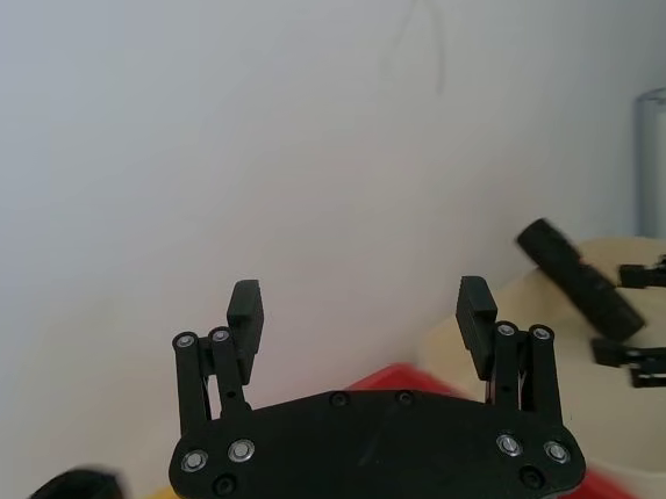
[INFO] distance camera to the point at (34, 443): 34.4 centimeters.
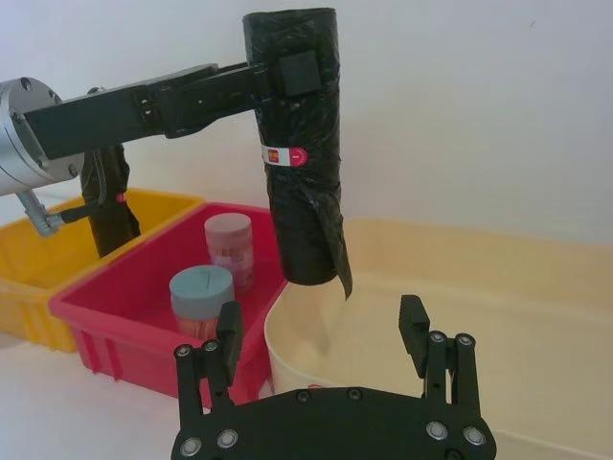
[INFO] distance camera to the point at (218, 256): 39.6 centimeters.
